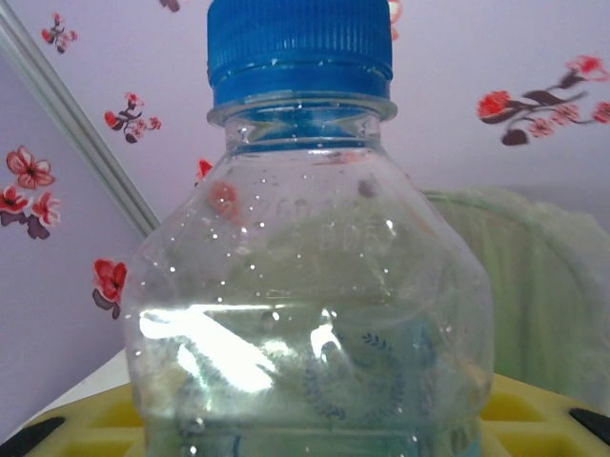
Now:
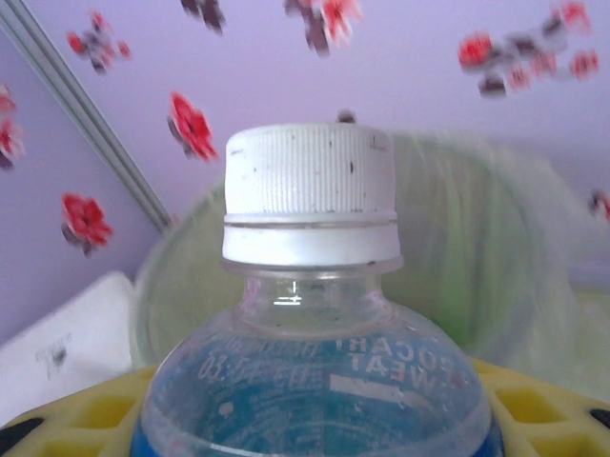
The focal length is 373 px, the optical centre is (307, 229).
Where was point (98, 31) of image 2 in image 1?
[133, 110]
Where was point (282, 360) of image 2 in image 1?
moved
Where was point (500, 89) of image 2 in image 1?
[524, 139]
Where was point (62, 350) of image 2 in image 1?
hidden
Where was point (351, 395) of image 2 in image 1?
moved
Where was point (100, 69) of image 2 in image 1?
[131, 139]
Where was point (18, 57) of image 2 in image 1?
[59, 135]
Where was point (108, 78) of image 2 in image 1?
[136, 144]
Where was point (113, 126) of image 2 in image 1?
[143, 191]
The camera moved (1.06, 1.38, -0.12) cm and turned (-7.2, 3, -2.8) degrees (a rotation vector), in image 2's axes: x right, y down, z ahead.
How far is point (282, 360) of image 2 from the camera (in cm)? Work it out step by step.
Same point in image 1: it moved, so can't triangulate
Depth by eye ≈ 6.1 cm
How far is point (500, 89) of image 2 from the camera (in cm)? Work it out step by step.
Same point in image 1: (524, 139)
Lens distortion: small
Corrected for the turn = (524, 139) rotated by (7.2, -3, 2.8) degrees = (511, 102)
Disparity in y = 102 − 89 = 13 px
Pixels from centre = 102 − 229 = -127 px
Depth = (focal length × move down − pixels from centre × move ahead) ÷ disparity = (373 × 1.38 − (-127) × (-0.12)) ÷ 13 = (514.74 − 15.24) ÷ 13 = 499.5 ÷ 13 = 38.4 cm
